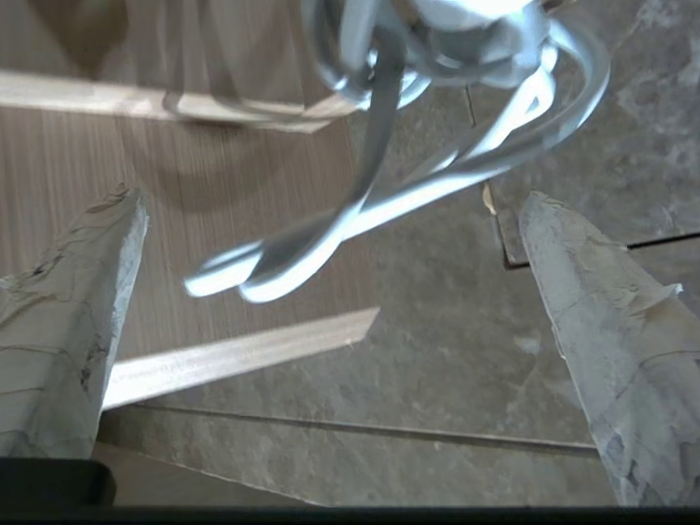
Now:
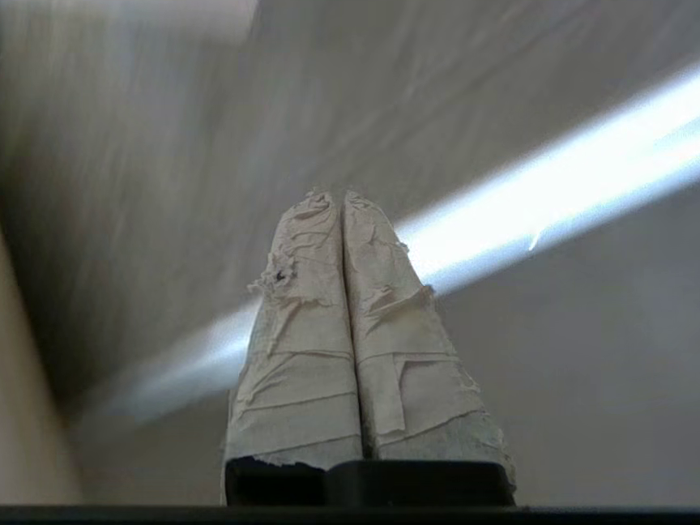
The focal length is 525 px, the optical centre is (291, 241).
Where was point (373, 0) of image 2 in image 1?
[497, 334]
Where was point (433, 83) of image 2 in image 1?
[540, 457]
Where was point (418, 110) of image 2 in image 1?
[515, 468]
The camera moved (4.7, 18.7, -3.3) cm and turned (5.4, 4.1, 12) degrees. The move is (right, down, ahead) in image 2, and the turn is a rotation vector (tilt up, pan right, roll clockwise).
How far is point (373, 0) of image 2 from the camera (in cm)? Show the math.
In image 1: (497, 334)
Lens distortion: small
Without the rotation = (497, 334) rotated by (-5.4, -4.1, -12) degrees = (478, 341)
Disparity in y = 341 - 0 = 341 px
Pixels from centre = 341 - 241 = 100 px
Depth = (focal length * move down - pixels from centre * move ahead) / disparity = (525 * 18.7 - 100 * (-3.3)) / 341 = (9817.5 - (-330)) / 341 = 10147.5 / 341 = 29.8 cm
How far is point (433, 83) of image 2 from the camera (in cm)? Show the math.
In image 1: (540, 457)
Lens distortion: small
Without the rotation = (540, 457) rotated by (-5.4, -4.1, -12) degrees = (548, 454)
Disparity in y = 454 - 83 = 371 px
Pixels from centre = 454 - 241 = 213 px
Depth = (focal length * move down - pixels from centre * move ahead) / disparity = (525 * 18.7 - 213 * (-3.3)) / 371 = (9817.5 - (-702.9)) / 371 = 10520.4 / 371 = 28.4 cm
